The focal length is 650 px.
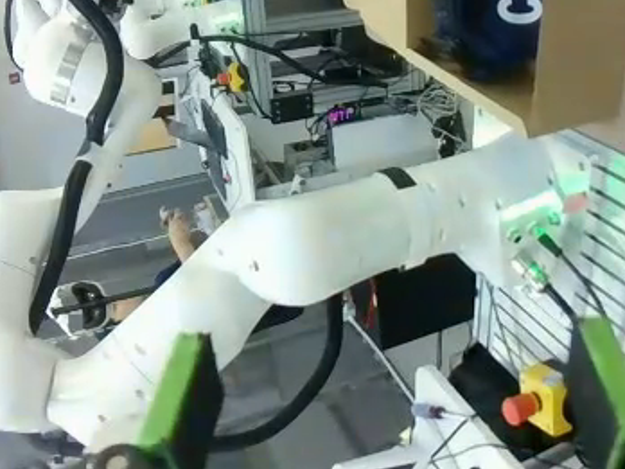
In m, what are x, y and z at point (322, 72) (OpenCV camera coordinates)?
(0.034, -0.611, 2.385)

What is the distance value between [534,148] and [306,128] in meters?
1.84

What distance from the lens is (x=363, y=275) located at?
679 mm

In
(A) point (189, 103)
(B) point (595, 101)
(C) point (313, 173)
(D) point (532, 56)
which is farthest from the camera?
(A) point (189, 103)

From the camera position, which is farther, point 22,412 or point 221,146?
point 221,146

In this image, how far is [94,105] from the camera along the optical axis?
0.76 meters

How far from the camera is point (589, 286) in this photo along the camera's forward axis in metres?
0.72

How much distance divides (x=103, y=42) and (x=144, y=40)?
1588 millimetres

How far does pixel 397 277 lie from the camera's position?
2193mm

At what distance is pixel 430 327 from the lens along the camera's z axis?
2297 millimetres

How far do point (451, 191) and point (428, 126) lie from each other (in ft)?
5.89

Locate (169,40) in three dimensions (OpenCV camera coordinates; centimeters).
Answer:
(-53.0, -69.9, 224.1)

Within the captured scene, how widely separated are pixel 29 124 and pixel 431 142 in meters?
4.76

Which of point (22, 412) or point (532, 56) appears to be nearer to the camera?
point (532, 56)

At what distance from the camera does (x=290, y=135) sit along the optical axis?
255.0cm

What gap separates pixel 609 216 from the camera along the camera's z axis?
0.66 metres

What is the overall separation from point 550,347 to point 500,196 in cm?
25.2

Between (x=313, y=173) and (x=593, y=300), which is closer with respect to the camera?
(x=593, y=300)

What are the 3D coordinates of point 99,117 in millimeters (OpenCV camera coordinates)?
(-259, -137, 742)

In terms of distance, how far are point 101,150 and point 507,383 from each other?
2.184ft

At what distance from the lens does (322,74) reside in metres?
2.39

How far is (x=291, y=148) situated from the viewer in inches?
102.67

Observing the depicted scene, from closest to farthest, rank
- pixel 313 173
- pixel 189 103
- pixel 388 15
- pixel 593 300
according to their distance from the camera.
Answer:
pixel 388 15 < pixel 593 300 < pixel 313 173 < pixel 189 103
